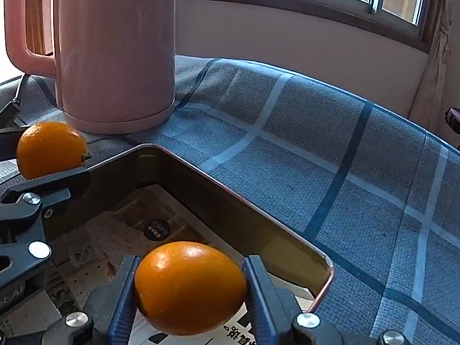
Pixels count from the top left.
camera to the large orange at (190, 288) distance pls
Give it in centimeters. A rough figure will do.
9 cm.
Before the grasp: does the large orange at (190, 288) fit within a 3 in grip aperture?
Yes.
